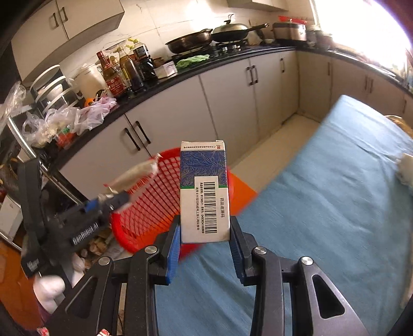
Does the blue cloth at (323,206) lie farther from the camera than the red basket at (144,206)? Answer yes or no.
No.

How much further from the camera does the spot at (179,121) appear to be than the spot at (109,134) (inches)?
Approximately 6.9 inches.

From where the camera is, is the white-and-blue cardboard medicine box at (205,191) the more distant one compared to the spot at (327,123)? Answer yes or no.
No.

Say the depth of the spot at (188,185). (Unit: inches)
It's roughly 4.5 inches from the lens.

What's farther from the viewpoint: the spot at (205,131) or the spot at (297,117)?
The spot at (297,117) is the more distant one.

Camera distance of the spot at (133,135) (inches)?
The camera is 24.9 inches from the spot at (133,135).

